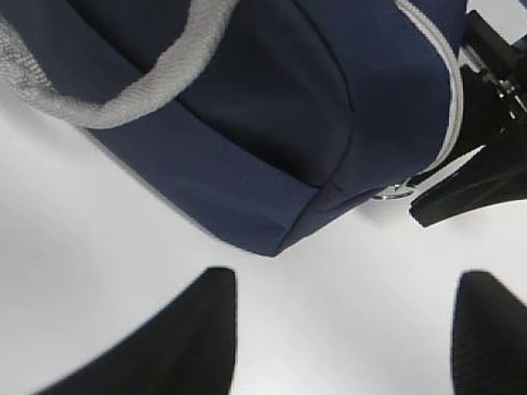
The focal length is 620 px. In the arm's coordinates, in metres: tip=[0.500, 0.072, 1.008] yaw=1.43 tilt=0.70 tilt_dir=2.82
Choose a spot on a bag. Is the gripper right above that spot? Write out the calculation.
Bag: pixel (258, 54)
Spot straight below the gripper: (281, 369)
Gap right in the picture ≈ -0.021 m
Gap up in the picture ≈ 0.094 m
Picture right, in the arm's axes = (cos(yaw), sin(yaw)) = (cos(1.43), sin(1.43)) = (0.140, 0.990)
Picture up, in the arm's axes = (-sin(yaw), cos(yaw)) = (-0.990, 0.140)
Move = gap right × picture right + gap up × picture up = -0.021 × (0.140, 0.990) + 0.094 × (-0.990, 0.140) = (-0.096, -0.008) m
Target = tip + move = (0.500, 0.072) + (-0.096, -0.008) = (0.404, 0.064) m
Distance to move = √((-0.096)² + (-0.008)²) = 0.096 m
Lined up (within 0.02 m)? 0.096 ≥ 0.02, so no
